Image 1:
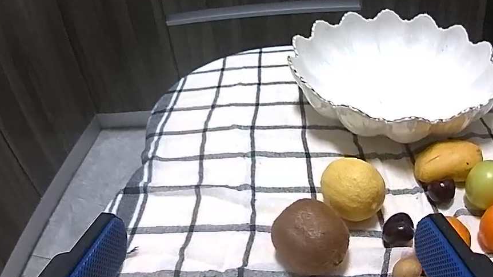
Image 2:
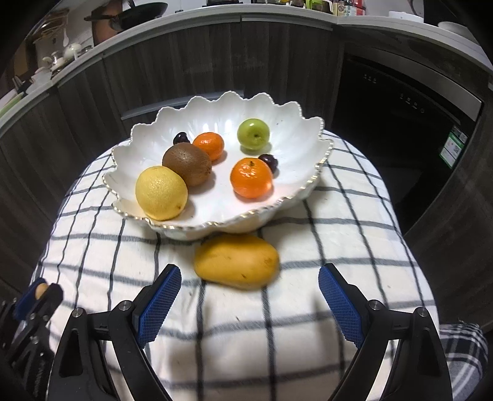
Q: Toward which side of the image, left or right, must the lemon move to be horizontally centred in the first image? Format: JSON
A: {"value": "left"}
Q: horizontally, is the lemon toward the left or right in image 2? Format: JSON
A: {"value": "left"}
